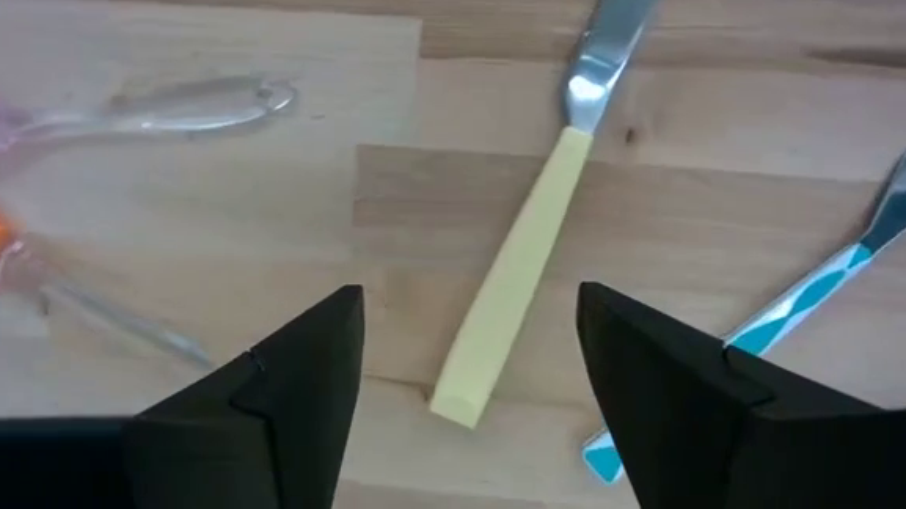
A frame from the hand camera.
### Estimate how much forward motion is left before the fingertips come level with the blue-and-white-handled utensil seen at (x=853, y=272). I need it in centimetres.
6 cm.

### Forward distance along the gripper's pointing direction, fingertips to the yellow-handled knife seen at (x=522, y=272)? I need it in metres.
Roughly 0.07 m.

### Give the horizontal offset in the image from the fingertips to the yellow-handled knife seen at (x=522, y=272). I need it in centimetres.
Looks like 2 cm to the right.

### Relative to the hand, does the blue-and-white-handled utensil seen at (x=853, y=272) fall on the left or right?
Looks like right.

